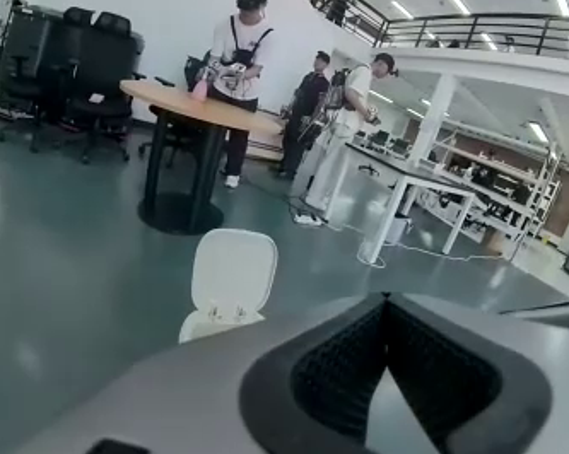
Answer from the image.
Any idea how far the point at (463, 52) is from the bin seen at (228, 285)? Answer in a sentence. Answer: Taking depth into account, the point at (463, 52) and the bin seen at (228, 285) are 4.25 m apart.
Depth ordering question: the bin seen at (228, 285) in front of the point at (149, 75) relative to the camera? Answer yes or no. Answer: Yes.
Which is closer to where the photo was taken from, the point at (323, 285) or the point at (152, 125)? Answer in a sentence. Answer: Of the point at (323, 285) and the point at (152, 125), nearest the camera position is the point at (323, 285).
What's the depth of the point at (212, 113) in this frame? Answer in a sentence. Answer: From the viewpoint of this photo, the point at (212, 113) is 1.21 m away.
